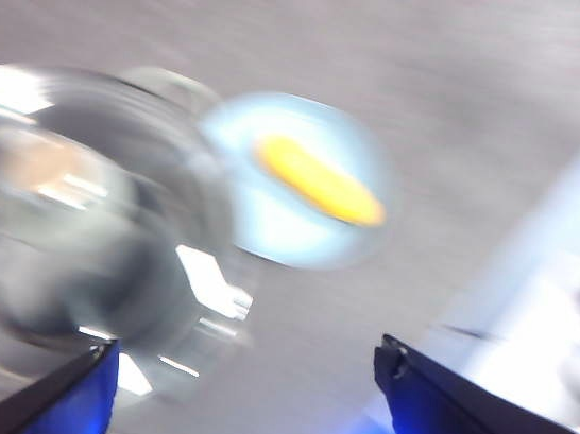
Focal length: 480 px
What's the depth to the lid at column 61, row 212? Its depth is about 28.3 centimetres.
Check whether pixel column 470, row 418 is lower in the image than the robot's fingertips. Yes.
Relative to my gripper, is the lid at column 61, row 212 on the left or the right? Hmm, left.
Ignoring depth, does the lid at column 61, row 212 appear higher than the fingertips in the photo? Yes.
